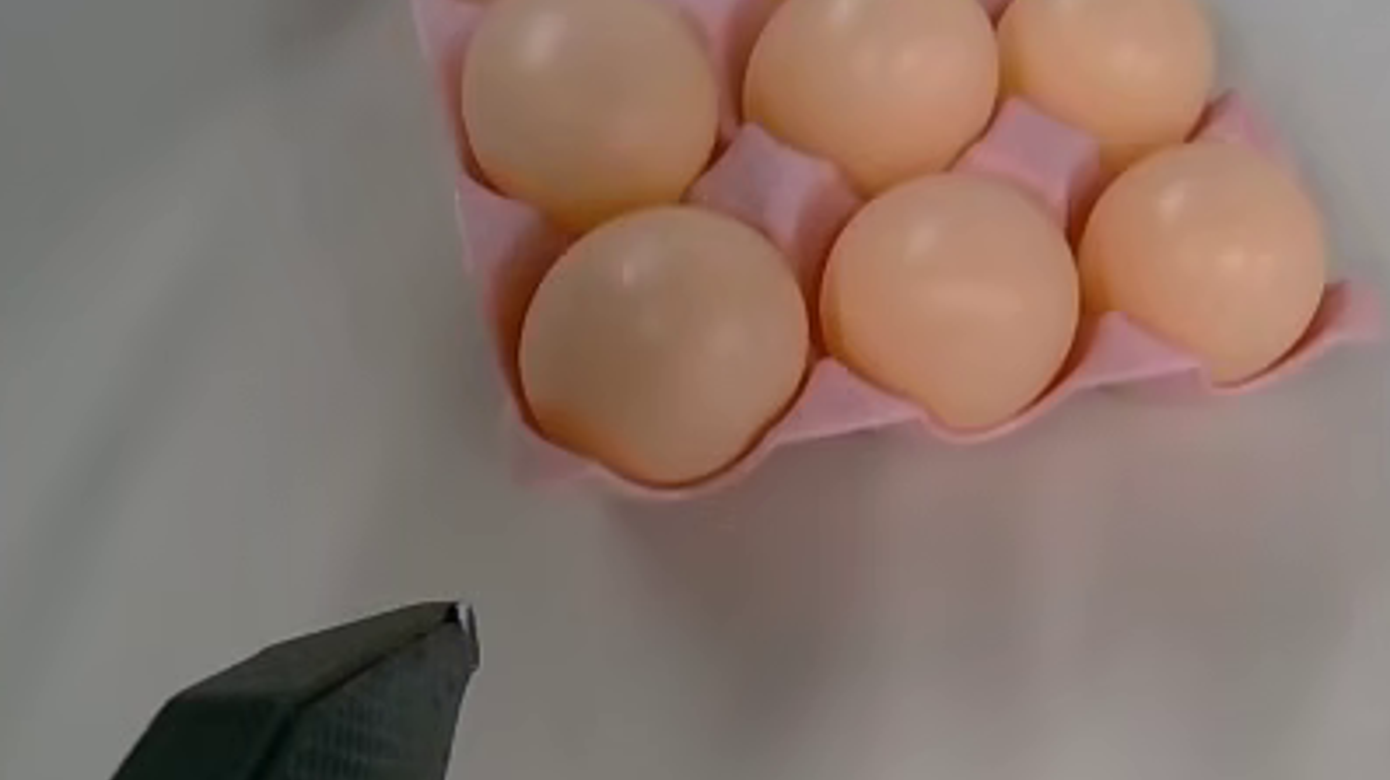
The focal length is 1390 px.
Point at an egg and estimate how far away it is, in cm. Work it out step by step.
Location: (1202, 246)
Edge pixels: (1108, 191), (1316, 313)
Apparent span = sqrt((1316 - 1108)**2 + (313 - 191)**2) = 241 px
True span ~ 3.6 cm
Depth = focal length * true span / apparent span = 1390 * 3.6 / 241 = 20.8 cm
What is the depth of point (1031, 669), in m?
0.201
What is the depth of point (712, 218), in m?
0.190
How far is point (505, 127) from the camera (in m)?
0.199
